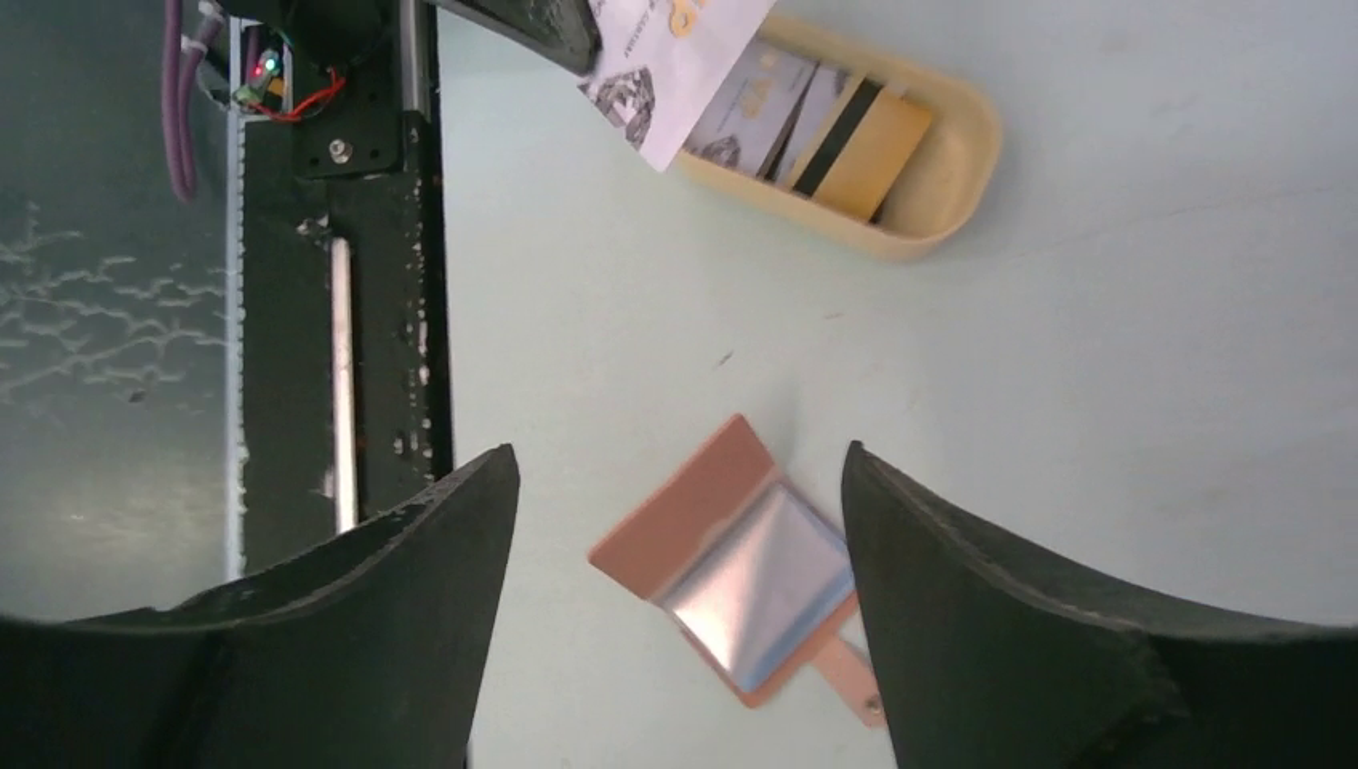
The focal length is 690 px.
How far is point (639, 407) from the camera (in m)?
0.416
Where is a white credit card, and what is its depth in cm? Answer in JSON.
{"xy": [737, 135], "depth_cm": 40.8}
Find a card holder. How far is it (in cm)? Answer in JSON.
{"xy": [936, 193], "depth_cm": 41.9}
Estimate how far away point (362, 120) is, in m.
0.442
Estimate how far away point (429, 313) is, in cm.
43.5
